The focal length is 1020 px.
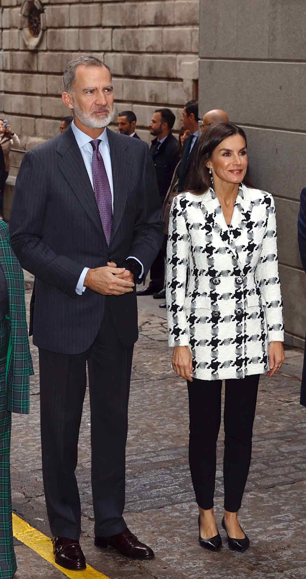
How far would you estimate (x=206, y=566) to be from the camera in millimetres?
4539

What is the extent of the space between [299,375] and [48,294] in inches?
155

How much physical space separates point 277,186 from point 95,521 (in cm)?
499

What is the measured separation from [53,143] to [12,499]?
1998mm

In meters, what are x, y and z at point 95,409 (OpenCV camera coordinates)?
(-0.26, 0.54, 4.60)

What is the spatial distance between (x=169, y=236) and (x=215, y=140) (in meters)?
0.47

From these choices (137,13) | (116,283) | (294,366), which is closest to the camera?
(116,283)

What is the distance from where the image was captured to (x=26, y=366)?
4.18 metres

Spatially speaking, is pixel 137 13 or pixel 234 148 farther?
pixel 137 13

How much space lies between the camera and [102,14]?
16.3 meters

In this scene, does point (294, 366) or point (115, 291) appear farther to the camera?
point (294, 366)

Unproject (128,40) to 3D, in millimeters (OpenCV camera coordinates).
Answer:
(-371, -3828, 15742)

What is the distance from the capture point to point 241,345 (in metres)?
4.56

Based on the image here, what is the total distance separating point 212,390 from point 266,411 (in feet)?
8.12

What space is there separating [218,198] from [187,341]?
0.66 m

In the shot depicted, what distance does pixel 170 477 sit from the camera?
5.65m

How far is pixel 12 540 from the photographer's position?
4320mm

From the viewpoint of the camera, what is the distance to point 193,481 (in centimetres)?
475

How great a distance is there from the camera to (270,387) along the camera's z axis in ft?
25.2

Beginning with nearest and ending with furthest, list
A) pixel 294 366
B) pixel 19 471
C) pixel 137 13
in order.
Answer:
pixel 19 471 < pixel 294 366 < pixel 137 13

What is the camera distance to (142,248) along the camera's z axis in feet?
14.8

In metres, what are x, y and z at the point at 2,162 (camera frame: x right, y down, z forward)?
(-2.03, -1.71, 13.77)
